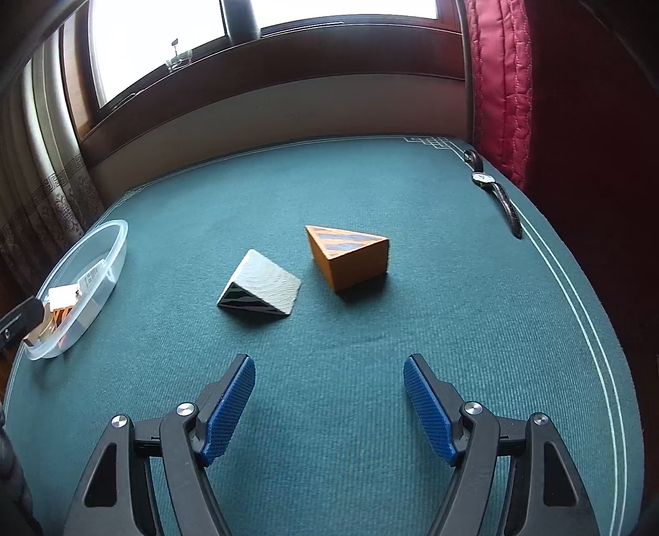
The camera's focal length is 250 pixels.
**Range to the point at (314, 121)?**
The point at (314, 121) sits about 41.1 centimetres away.

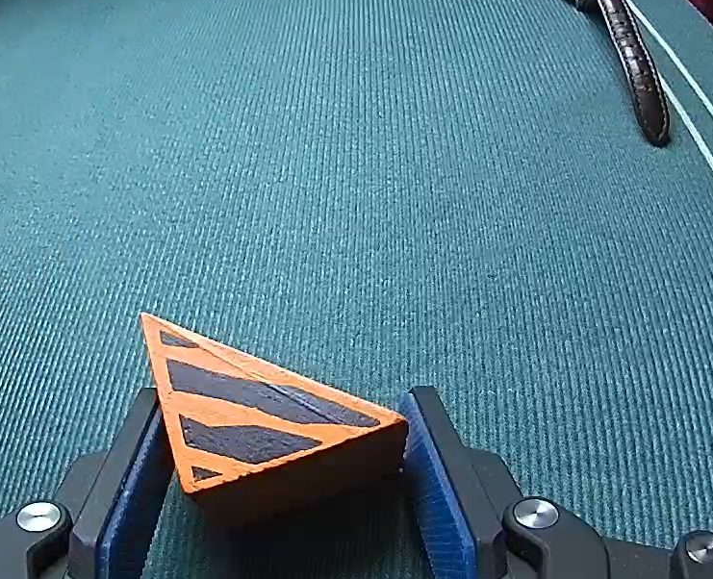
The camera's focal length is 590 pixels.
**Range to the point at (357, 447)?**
The point at (357, 447) sits about 9.8 centimetres away.

